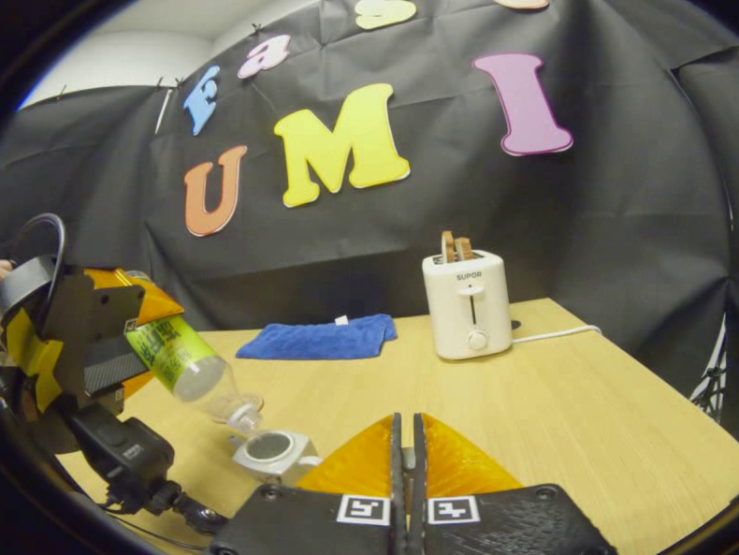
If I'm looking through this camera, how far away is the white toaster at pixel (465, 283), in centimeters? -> 44.7 cm
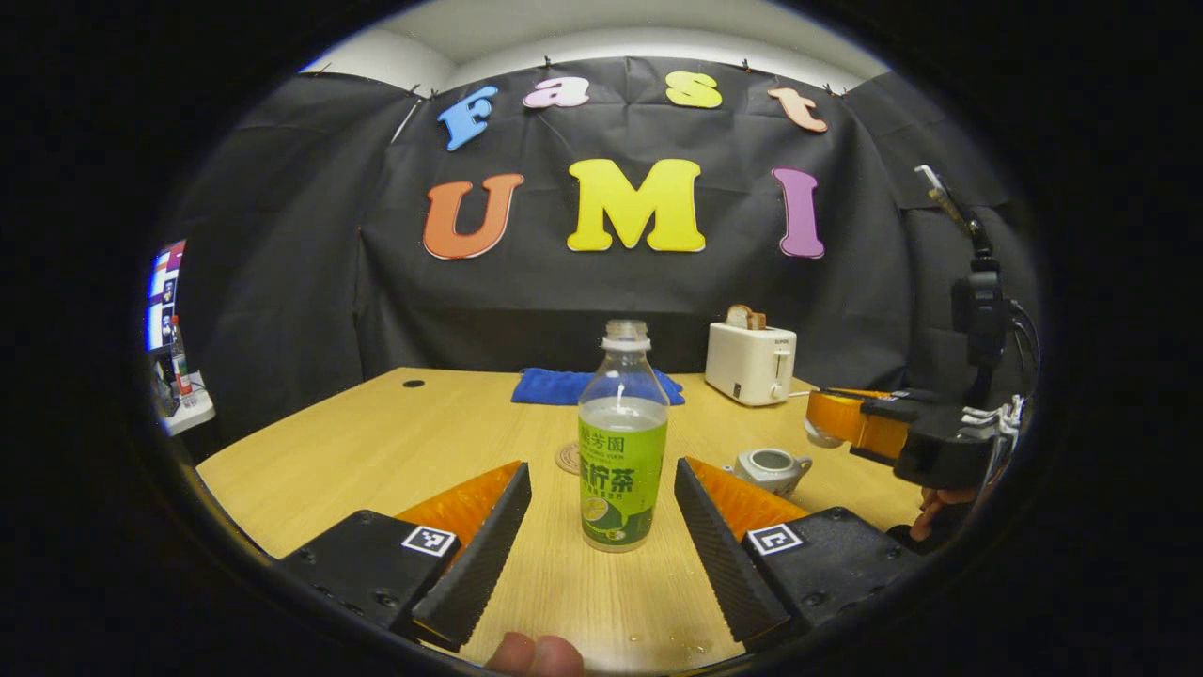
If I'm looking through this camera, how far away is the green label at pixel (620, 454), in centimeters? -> 15.1 cm
